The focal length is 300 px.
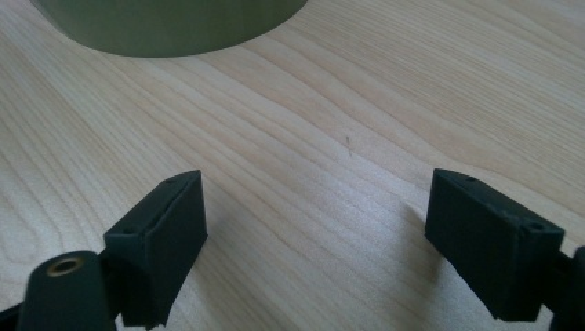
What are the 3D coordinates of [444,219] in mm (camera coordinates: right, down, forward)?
(42, 15, 82)

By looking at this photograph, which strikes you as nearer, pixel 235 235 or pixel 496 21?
pixel 235 235

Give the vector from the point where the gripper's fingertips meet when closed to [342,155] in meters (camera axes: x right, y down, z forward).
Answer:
(0.011, -0.013, 0.005)

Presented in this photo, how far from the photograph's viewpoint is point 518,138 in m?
0.122

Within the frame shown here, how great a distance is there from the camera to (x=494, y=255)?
66mm

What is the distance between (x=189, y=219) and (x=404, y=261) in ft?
0.225

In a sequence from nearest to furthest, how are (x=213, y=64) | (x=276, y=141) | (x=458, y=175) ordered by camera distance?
(x=458, y=175) → (x=276, y=141) → (x=213, y=64)

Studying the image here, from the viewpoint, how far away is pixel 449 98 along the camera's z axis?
0.132 metres

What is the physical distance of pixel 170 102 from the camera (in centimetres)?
12.9

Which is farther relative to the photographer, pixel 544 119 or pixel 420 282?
pixel 544 119

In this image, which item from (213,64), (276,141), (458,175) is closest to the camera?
(458,175)

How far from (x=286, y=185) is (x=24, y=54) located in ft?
0.472

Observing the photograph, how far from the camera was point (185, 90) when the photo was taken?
5.22 inches

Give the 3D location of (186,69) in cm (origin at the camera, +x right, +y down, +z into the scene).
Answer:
(-4.9, -4.5, 13.9)

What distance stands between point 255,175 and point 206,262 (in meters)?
0.035

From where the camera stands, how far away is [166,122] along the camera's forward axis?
0.124 m

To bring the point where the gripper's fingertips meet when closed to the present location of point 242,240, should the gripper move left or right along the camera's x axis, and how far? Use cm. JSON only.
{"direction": "left", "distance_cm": 2.5}

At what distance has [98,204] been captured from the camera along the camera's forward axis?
0.348 ft

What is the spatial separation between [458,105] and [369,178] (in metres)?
0.057

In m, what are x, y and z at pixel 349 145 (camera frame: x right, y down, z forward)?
(0.023, -0.008, 0.119)

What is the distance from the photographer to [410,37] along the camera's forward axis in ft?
0.495

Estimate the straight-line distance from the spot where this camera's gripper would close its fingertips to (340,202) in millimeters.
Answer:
11

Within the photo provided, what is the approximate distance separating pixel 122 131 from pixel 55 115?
0.103ft

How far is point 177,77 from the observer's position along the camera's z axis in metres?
0.136

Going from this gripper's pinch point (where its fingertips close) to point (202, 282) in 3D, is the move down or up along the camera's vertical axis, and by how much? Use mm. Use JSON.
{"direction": "down", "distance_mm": 28}

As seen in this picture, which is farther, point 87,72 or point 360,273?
point 87,72

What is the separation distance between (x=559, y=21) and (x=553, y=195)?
0.110 m
